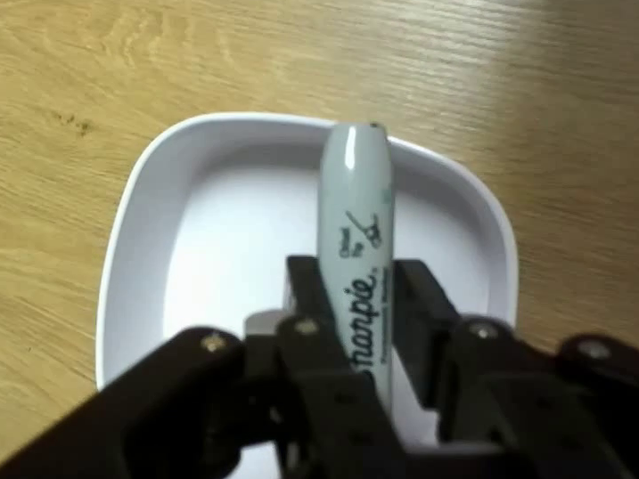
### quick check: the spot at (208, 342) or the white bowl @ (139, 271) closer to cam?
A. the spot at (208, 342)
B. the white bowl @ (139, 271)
A

